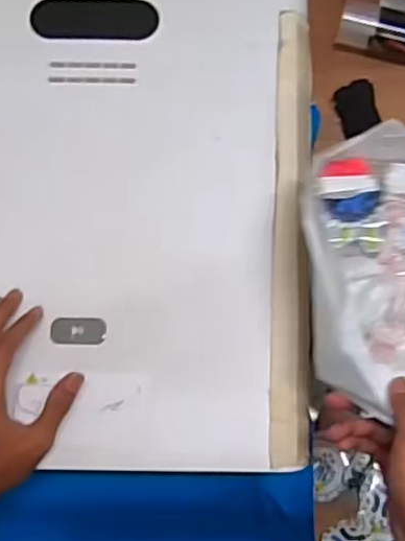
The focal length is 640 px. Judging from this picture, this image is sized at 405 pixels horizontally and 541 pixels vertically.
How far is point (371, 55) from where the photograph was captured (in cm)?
81.0

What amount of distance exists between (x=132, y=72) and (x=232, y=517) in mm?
468

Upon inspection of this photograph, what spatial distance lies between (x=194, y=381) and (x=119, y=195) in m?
0.186

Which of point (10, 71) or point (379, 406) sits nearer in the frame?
point (379, 406)

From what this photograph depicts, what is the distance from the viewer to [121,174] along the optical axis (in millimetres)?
607

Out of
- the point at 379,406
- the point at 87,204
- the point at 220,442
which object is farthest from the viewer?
the point at 87,204

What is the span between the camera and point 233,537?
68.0 cm

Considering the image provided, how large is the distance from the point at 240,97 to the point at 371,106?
0.246m

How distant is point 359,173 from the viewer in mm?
525

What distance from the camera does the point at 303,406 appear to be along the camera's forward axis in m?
0.559

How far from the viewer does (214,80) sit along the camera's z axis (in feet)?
2.023

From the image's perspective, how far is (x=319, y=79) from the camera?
80.8cm

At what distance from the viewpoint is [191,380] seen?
0.562 metres

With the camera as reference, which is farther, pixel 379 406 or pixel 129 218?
pixel 129 218

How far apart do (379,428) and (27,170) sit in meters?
0.395

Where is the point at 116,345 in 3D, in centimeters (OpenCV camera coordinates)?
(-7.6, 6.7, 57.0)

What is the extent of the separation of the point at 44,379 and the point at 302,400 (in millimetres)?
230

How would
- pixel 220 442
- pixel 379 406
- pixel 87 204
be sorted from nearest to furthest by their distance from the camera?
pixel 379 406 → pixel 220 442 → pixel 87 204

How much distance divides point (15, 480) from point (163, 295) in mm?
199

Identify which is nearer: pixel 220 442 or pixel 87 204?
pixel 220 442

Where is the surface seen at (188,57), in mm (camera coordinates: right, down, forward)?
(-12, -200, 626)

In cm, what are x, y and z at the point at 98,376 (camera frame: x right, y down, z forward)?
(-9.1, 9.4, 56.4)

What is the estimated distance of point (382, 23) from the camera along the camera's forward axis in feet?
2.518
